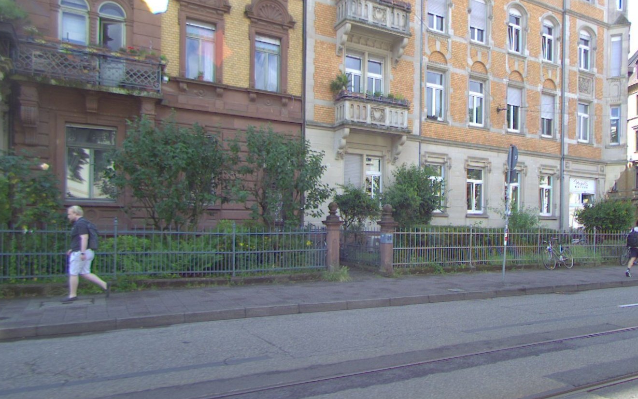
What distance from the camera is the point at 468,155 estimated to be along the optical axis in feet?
71.7

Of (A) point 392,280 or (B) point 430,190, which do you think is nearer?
(A) point 392,280

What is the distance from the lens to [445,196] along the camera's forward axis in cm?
2120

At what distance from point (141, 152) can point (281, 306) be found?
214 inches

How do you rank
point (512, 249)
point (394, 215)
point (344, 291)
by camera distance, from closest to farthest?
point (344, 291) → point (394, 215) → point (512, 249)

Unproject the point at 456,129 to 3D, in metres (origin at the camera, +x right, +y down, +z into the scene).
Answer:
(6.39, -3.13, 21.60)

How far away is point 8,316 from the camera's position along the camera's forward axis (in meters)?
7.67

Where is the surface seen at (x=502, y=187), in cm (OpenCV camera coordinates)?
(907, -57, 2275)

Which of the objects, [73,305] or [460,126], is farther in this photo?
[460,126]

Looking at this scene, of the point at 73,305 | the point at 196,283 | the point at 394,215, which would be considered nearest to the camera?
the point at 73,305

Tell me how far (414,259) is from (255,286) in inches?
194

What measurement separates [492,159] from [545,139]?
399cm

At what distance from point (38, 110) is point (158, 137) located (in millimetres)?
4606

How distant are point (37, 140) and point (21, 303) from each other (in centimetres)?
772

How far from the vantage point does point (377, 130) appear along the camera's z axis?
1928cm

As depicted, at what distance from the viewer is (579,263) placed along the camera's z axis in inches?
615

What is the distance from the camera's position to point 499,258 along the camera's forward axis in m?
15.6

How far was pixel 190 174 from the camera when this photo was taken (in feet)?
45.4

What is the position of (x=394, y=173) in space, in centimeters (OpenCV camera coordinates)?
(312, -102, 1922)

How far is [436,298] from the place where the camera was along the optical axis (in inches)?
390

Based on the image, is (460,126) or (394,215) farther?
(460,126)

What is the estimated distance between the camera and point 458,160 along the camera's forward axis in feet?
70.8

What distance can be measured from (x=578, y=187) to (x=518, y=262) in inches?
529
